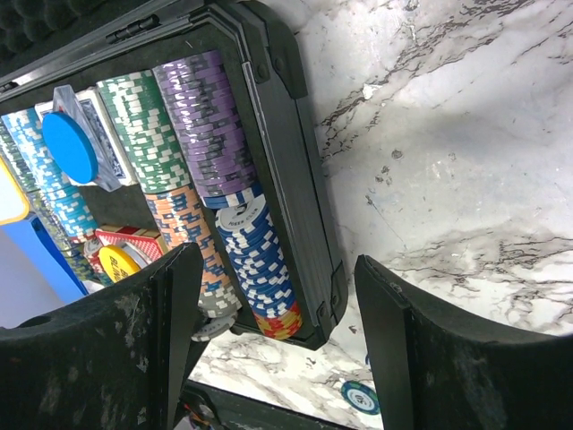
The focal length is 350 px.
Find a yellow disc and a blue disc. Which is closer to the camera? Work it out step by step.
Yellow disc: pixel (120, 266), depth ~ 27.9 cm
Blue disc: pixel (70, 147), depth ~ 22.9 cm
Depths: 22.9 < 27.9
Answer: blue disc
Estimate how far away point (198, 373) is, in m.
0.52
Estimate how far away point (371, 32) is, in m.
0.17
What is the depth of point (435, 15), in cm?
15.3
